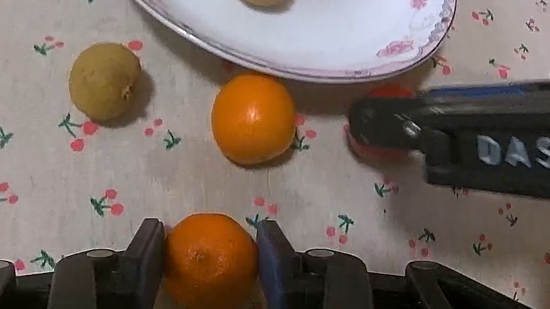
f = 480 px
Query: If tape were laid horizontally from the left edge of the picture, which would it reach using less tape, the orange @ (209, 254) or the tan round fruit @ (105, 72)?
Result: the tan round fruit
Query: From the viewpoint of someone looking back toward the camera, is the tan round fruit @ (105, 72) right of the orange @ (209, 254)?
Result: yes
